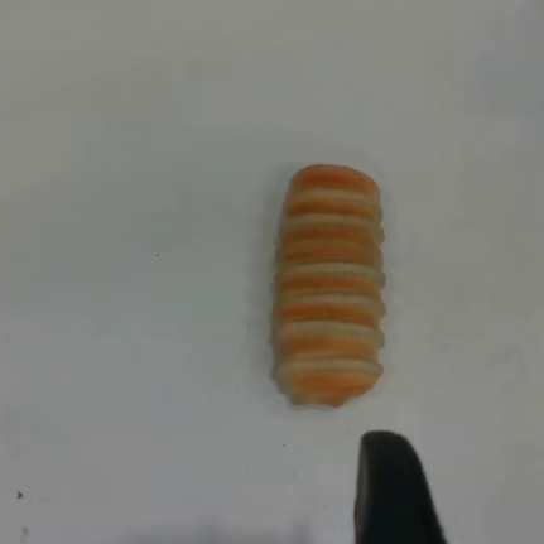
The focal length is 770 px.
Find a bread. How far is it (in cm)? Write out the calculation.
Position in the image: (328, 306)
Opposite edges: (329, 165), (329, 405)
Size in the image = 405 − 165 = 240 px
Actual size ≈ 14.8 cm
Depth = focal length × actual size ÷ size in the image = 770 × 14.8 ÷ 240 = 47.5 cm
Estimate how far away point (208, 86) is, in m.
0.536
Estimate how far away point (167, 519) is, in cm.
44.6
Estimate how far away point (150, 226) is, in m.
0.504
